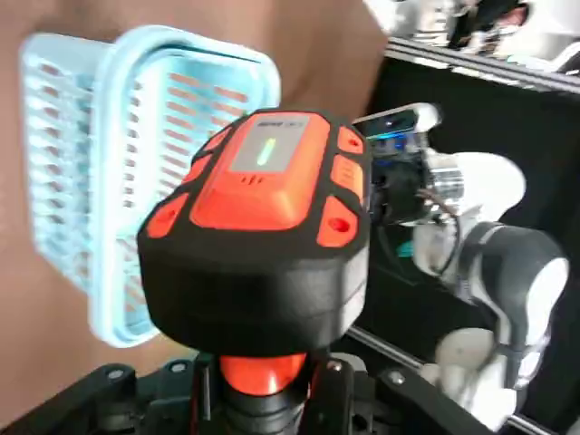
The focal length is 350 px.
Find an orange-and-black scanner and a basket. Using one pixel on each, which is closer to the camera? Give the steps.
Orange-and-black scanner: pixel (255, 251), depth ≈ 8.1 cm
Basket: pixel (120, 113), depth ≈ 25.8 cm
Depths: 8.1 < 25.8
Closer to the camera: orange-and-black scanner
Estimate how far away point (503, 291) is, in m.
0.381
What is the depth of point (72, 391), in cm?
9.6
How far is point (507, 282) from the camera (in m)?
0.377
